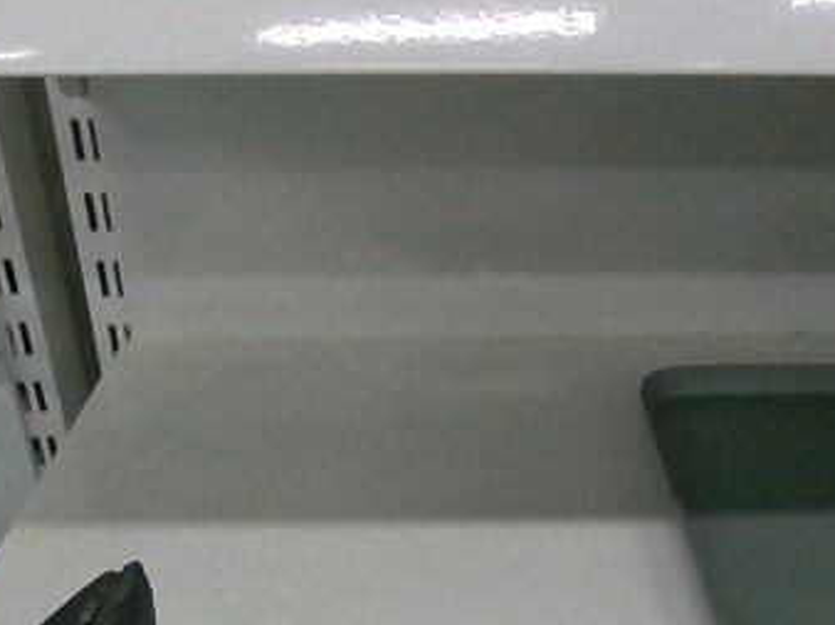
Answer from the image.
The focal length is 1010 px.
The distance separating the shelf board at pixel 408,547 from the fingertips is sixteen inches.
